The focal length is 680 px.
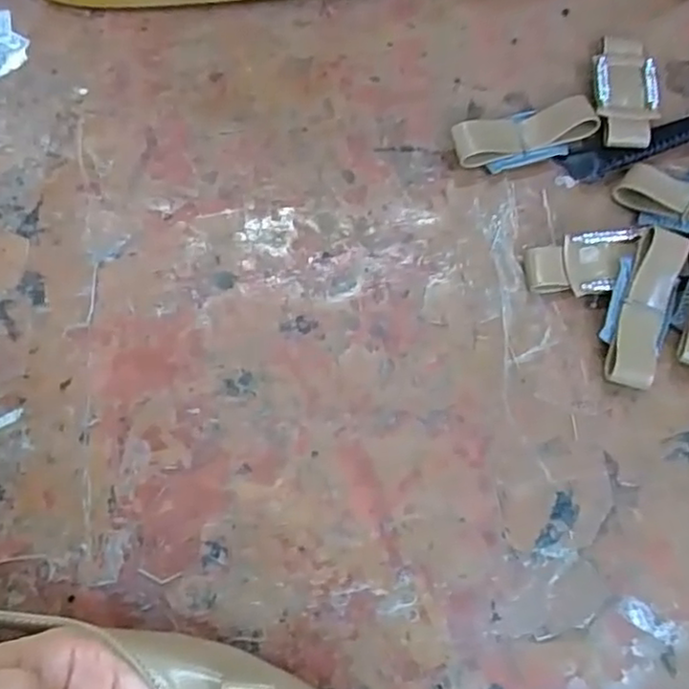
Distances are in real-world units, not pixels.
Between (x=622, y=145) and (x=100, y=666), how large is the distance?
0.298 meters

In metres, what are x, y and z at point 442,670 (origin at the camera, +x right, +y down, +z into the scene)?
(0.037, 0.122, 0.254)

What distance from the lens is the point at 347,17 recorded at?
1.143 ft

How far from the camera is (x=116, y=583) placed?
26.7 centimetres

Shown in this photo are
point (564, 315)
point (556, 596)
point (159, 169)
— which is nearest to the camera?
point (556, 596)

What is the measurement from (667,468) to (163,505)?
206mm

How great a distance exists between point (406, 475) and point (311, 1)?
9.65 inches

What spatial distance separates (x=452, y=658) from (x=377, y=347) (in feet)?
0.414

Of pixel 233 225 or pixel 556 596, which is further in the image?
pixel 233 225

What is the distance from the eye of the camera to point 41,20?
35.3 centimetres

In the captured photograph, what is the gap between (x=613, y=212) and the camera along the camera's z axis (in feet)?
1.016

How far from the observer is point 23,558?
0.892ft

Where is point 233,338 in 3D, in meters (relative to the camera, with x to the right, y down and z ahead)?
(-0.049, -0.003, 0.299)

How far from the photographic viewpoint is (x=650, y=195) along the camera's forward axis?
0.978ft

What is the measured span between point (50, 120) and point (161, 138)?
0.058 metres

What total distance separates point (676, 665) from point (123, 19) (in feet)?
1.268

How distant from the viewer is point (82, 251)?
314mm

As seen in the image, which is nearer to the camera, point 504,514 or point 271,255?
point 504,514

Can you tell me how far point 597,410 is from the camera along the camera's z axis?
282 millimetres

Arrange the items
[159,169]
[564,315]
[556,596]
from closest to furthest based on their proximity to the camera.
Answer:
[556,596]
[564,315]
[159,169]

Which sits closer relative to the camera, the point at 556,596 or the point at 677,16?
the point at 556,596

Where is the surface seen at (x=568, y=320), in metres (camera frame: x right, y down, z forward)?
(0.098, -0.011, 0.295)

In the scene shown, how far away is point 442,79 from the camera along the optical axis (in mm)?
334
